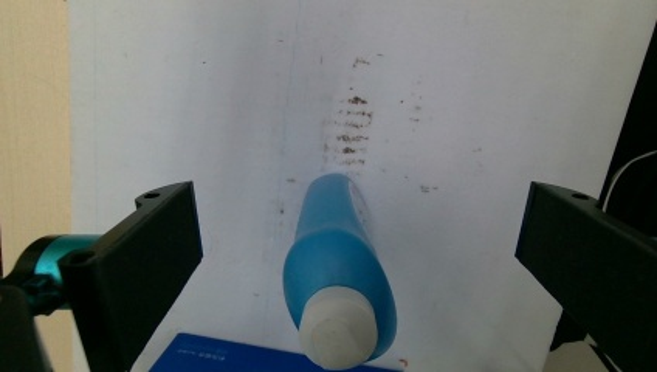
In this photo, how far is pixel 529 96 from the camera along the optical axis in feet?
0.968

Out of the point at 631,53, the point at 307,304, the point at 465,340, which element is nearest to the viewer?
the point at 307,304

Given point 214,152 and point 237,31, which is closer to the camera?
point 237,31

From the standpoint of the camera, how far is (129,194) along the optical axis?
327 mm

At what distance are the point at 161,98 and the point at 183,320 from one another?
0.744 feet

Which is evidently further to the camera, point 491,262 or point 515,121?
point 491,262

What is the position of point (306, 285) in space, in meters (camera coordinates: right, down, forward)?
(-0.011, 0.046, 0.156)

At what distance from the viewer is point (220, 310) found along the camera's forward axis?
0.350 m

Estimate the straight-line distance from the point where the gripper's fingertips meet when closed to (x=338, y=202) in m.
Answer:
0.105

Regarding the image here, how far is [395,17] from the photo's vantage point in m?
0.286

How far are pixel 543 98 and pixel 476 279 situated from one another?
7.08 inches

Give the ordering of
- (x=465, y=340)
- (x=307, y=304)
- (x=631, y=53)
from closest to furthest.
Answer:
1. (x=307, y=304)
2. (x=631, y=53)
3. (x=465, y=340)

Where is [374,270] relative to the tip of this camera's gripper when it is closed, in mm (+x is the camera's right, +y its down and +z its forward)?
(12, 33, 47)

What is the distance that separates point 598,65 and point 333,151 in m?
0.241

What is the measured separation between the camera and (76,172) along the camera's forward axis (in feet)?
1.058

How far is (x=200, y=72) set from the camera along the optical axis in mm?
301

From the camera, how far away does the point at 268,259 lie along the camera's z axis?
1.104 feet

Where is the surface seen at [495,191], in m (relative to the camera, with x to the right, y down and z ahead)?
(0.156, 0.005, 0.314)

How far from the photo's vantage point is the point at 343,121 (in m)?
0.305

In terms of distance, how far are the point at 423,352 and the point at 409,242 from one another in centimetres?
12.4

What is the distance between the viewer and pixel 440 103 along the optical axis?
299 millimetres

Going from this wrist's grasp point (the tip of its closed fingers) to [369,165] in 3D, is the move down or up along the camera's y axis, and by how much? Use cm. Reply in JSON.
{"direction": "up", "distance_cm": 2.7}

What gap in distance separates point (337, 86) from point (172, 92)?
0.150 metres

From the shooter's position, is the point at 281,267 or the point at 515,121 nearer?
the point at 515,121

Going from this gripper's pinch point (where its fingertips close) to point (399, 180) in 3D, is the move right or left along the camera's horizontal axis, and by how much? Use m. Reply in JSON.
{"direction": "right", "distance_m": 0.056}

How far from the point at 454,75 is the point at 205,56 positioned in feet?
0.725

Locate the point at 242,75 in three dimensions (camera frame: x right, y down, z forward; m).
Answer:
(-0.077, -0.099, 0.300)
